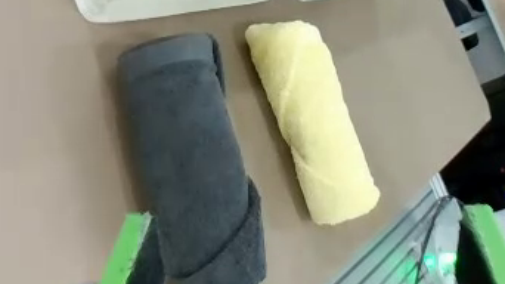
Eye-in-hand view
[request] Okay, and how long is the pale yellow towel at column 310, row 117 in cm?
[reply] around 22 centimetres
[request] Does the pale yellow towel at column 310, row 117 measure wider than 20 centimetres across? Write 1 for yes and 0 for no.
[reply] 0
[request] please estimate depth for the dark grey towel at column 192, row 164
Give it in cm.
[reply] around 39 centimetres
